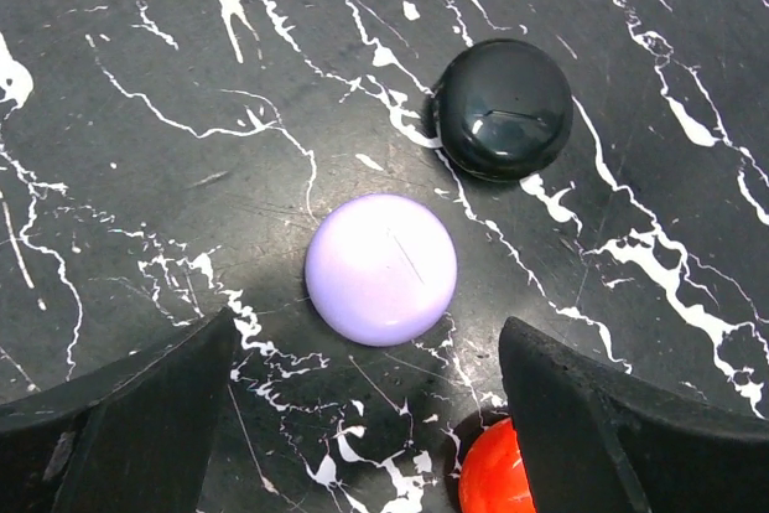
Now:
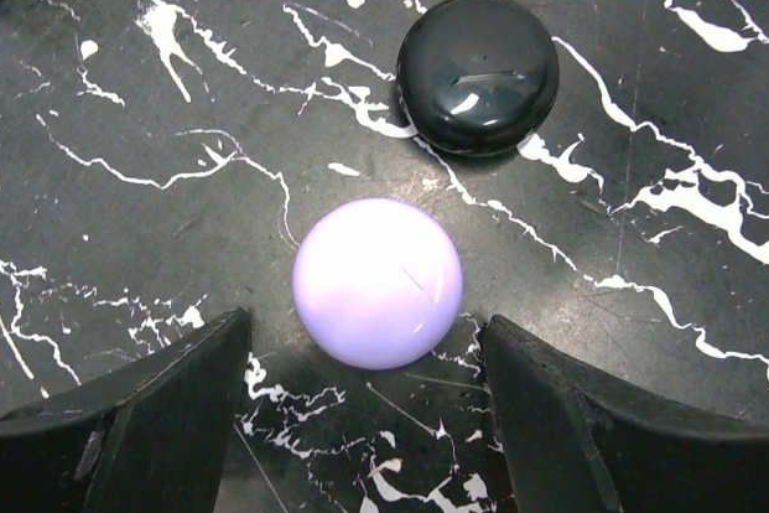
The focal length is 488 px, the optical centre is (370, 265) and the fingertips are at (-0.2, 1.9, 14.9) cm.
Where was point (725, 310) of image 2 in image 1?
[650, 354]
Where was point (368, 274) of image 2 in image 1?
[380, 260]
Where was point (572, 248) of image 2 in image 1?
[545, 276]
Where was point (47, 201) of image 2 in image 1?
[81, 121]
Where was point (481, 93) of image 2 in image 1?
[505, 128]
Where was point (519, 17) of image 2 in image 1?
[552, 72]
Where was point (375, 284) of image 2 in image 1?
[384, 270]
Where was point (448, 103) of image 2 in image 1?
[477, 129]
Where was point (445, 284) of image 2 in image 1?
[443, 283]
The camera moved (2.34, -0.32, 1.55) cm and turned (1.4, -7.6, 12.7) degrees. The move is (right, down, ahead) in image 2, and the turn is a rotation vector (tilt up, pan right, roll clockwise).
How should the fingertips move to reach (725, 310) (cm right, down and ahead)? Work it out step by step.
In image 1: (650, 354)
Lens distortion: small
With the camera's turn undone = (650, 354) rotated by (-1.4, 7.6, -12.7) degrees = (760, 298)
Disparity in x = 760 - 725 = 35 px
Pixels from centre = 760 - 370 = 390 px
Depth = (focal length * move right - pixels from centre * move ahead) / disparity = (488 * 2.34 - 390 * 1.55) / 35 = (1141.92 - 604.5) / 35 = 537.42 / 35 = 15.4 cm
Right of the camera: about 11.4 cm
Down from the camera: about 1.4 cm
From the fingertips = (right, down, depth) - fingertips = (11.4, 1.4, 15.4) - (-0.2, 1.9, 14.9) = (11.6, -0.5, 0.5) cm
Between the fingers? no
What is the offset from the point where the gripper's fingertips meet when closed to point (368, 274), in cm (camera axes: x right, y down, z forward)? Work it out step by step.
In image 1: (380, 260)
Lens distortion: small
With the camera's turn undone = (380, 260) rotated by (-1.4, 7.6, -12.7) degrees = (445, 263)
Disparity in x = 445 - 368 = 77 px
Pixels from centre = 445 - 370 = 75 px
Depth = (focal length * move right - pixels from centre * move ahead) / disparity = (488 * 2.34 - 75 * 1.55) / 77 = (1141.92 - 116.25) / 77 = 1025.67 / 77 = 13.3 cm
Right of the camera = (x - centre x) * depth / focal length = (368 - 370) * 13.3 / 488 = -0.1 cm
Down from the camera = (y - centre y) * depth / focal length = (274 - 265) * 13.3 / 488 = 0.2 cm
From the fingertips = (right, down, depth) - fingertips = (-0.1, 0.2, 13.3) - (-0.2, 1.9, 14.9) = (0.1, -1.7, -1.6) cm
Between the fingers? no
